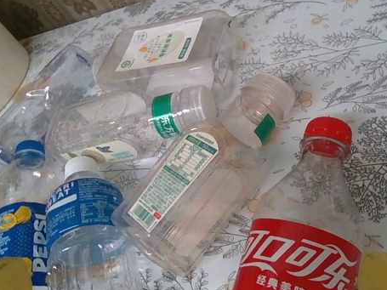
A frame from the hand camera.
> What about the Coca-Cola bottle at pixel (298, 272), within 0.2 meters of the jaw tips? (Y/N)
Y.
